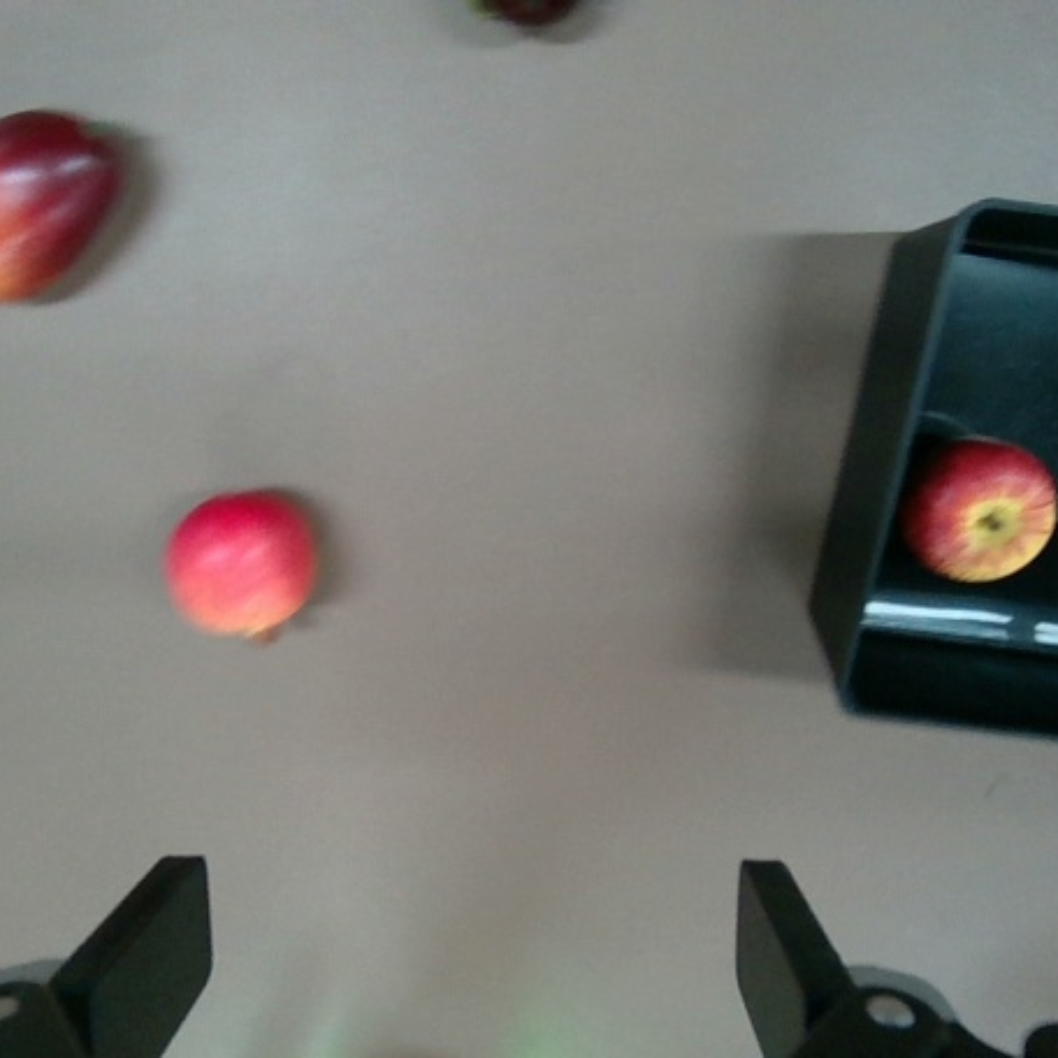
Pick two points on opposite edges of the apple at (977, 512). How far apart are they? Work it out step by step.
Actual span ≈ 7.2 cm
Opposite edges: (977, 439), (977, 581)
Apparent span = 581 - 439 = 142 px
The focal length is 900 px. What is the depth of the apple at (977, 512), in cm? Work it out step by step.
Distance from the camera = focal length * actual span / apparent span = 900 * 7.2 / 142 = 45.6 cm
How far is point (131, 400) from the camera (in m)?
0.514
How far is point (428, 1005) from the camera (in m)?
0.649
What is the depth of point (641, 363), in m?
0.495
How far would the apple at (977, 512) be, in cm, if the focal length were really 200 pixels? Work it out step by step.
Distance from the camera = focal length * actual span / apparent span = 200 * 7.2 / 142 = 10.1 cm
